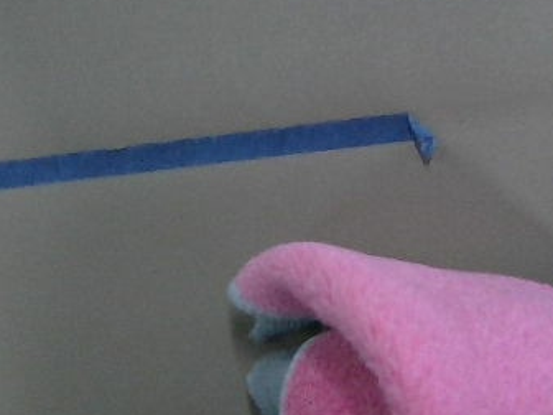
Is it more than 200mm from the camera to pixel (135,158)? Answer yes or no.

yes

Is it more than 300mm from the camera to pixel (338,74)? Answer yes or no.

no

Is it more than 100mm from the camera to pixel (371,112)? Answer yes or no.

yes

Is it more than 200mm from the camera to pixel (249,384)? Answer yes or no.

yes

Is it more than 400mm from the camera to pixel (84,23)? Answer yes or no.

no

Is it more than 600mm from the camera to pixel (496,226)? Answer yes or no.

no

